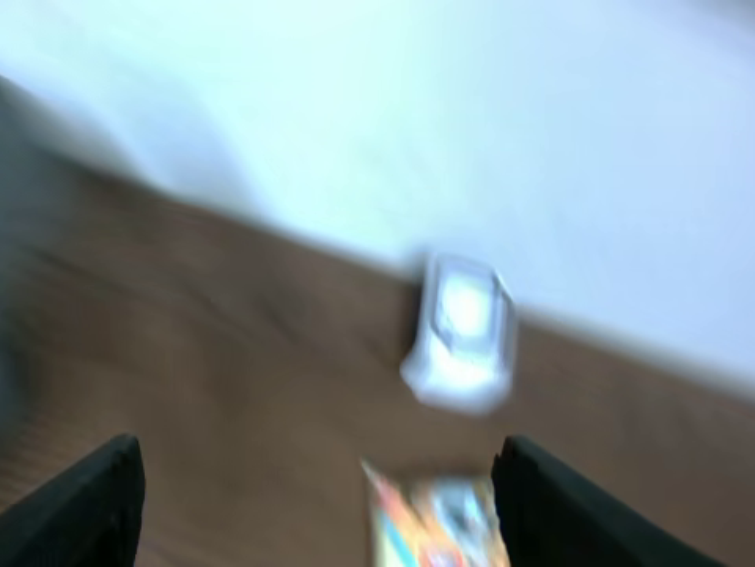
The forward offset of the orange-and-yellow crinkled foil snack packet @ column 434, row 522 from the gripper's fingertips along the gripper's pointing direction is 22.4 centimeters.
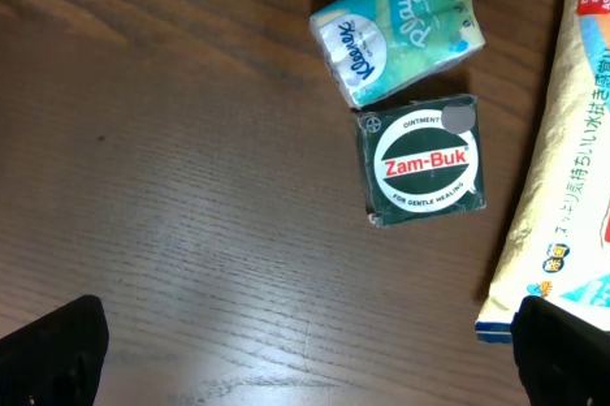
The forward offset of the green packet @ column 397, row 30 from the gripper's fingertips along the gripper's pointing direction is 14.2 centimeters.
